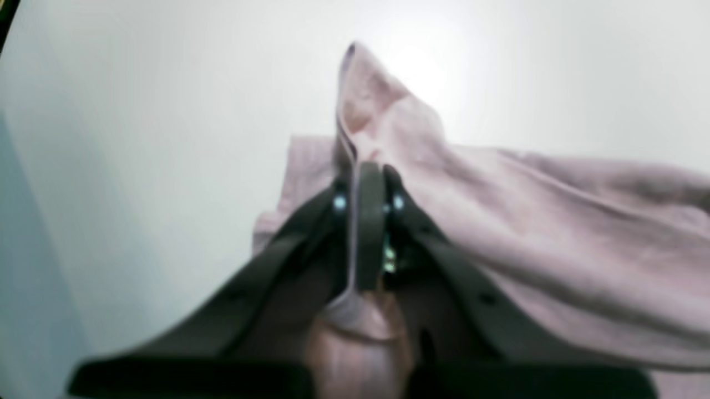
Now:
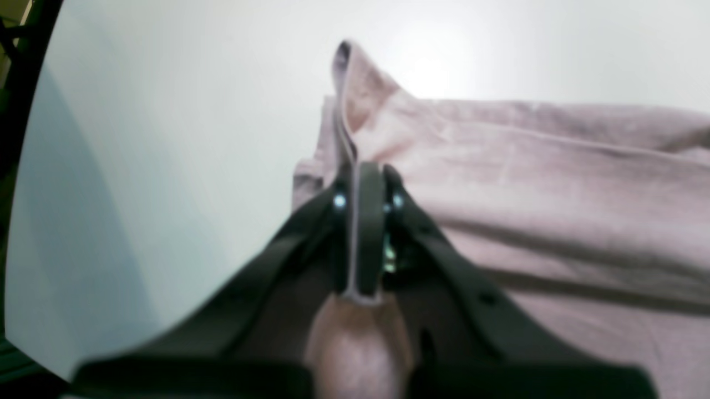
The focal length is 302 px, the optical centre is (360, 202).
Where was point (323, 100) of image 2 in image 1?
[292, 135]
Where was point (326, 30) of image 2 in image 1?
[296, 54]
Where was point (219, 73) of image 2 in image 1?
[171, 98]
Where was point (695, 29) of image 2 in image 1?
[688, 70]
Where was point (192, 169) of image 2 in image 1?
[140, 210]
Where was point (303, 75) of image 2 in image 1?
[269, 105]
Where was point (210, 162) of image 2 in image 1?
[162, 202]
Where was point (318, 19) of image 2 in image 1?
[286, 39]
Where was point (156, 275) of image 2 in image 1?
[100, 331]
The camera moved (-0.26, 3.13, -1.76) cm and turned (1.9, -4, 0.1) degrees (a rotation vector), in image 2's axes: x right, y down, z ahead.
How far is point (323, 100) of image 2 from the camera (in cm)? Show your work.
In image 1: (292, 135)
Lens distortion: small
Without the rotation = (292, 135) rotated by (-1.9, 4, -0.1) degrees = (314, 146)
Shift in y = 146 - 100 = 46 px
Pixels from centre = 146 - 202 = -56 px
Depth = (focal length × move down - pixels from centre × move ahead) / shift = (302 × 3.13 - (-56) × (-1.76)) / 46 = (945.26 - 98.56) / 46 = 846.7 / 46 = 18.4 cm
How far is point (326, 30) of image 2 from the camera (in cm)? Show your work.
In image 1: (296, 54)
Lens distortion: small
Without the rotation = (296, 54) rotated by (-1.9, 4, -0.1) degrees = (318, 68)
Shift in y = 68 - 30 = 38 px
Pixels from centre = 68 - 202 = -134 px
Depth = (focal length × move down - pixels from centre × move ahead) / shift = (302 × 3.13 - (-134) × (-1.76)) / 38 = (945.26 - 235.84) / 38 = 709.42 / 38 = 18.7 cm
